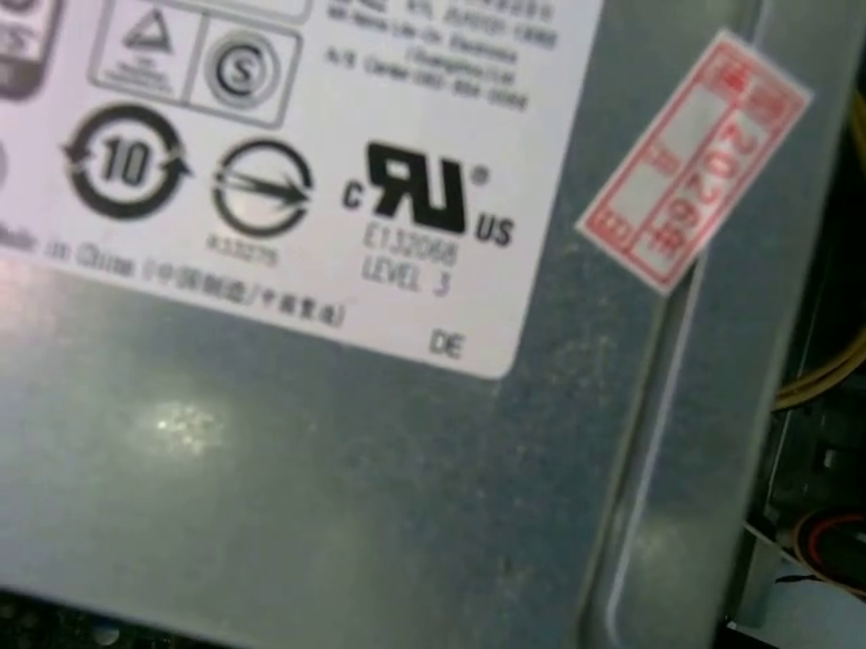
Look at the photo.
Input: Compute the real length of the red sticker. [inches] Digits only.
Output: 0.6
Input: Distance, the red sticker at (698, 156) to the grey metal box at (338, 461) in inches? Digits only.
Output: 1.1
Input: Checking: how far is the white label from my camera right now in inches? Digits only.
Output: 1.2
